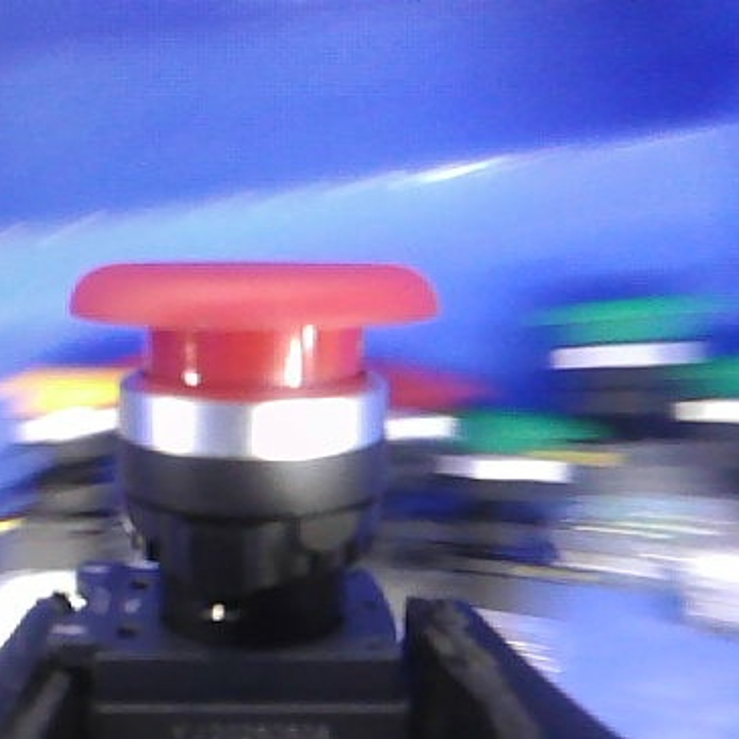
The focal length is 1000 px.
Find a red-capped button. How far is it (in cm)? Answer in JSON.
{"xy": [238, 329], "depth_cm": 9.3}
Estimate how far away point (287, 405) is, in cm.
9.7
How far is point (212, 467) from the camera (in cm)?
9.8
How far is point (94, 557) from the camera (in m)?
0.256
